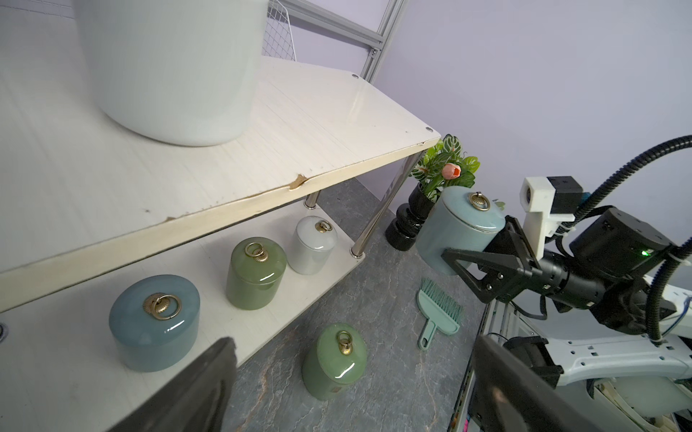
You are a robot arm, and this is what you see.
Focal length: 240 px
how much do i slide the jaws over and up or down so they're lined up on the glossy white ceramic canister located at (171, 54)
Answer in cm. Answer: The offset is 7.3 centimetres to the left and 9.7 centimetres up.
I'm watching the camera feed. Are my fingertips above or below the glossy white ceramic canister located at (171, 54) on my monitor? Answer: In the photo, the fingertips are below the glossy white ceramic canister located at (171, 54).
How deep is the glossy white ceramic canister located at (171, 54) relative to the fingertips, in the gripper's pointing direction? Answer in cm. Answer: Approximately 5.5 centimetres.
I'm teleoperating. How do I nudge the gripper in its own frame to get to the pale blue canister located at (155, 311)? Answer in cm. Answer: The hand-frame displacement from the fingertips to the pale blue canister located at (155, 311) is 19.3 centimetres to the left, 10.3 centimetres down and 11.2 centimetres forward.
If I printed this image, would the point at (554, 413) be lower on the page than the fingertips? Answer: Yes.
